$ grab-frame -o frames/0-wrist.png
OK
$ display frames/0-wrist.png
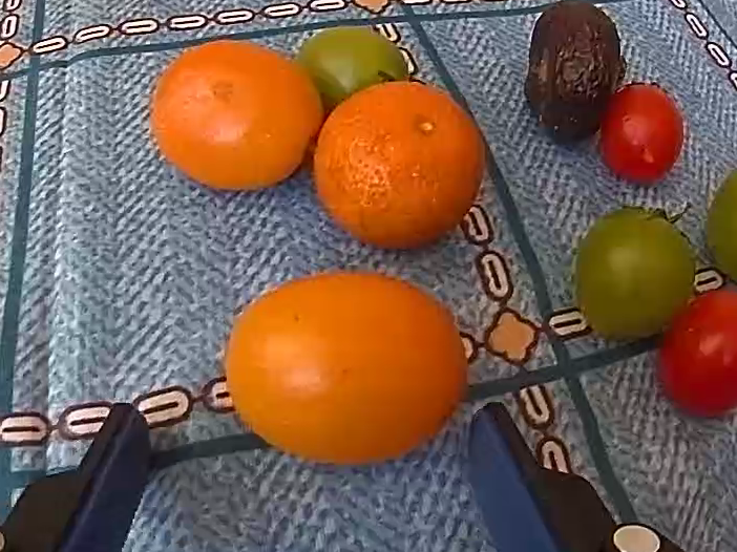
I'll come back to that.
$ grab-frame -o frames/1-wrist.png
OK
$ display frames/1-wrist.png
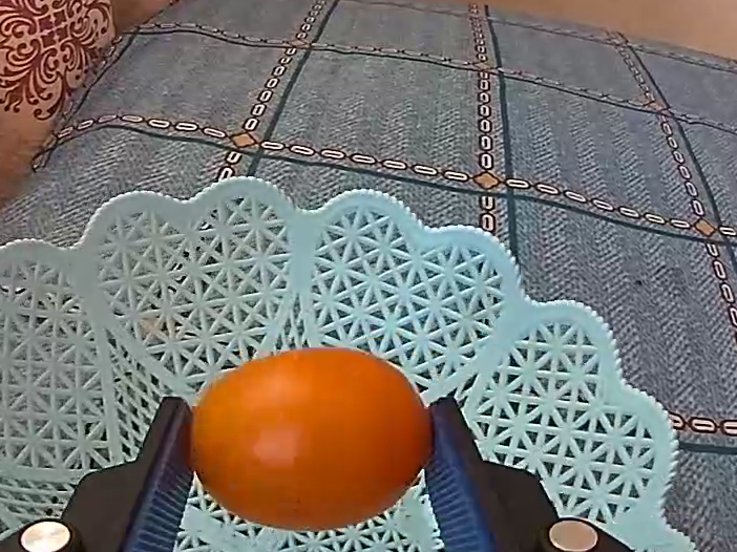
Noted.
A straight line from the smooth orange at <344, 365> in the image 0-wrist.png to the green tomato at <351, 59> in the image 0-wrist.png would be 89 mm long.
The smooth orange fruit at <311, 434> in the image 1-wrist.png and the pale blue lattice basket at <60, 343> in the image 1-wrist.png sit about 125 mm from each other.
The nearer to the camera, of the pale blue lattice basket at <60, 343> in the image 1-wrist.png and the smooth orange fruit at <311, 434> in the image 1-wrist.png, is the smooth orange fruit.
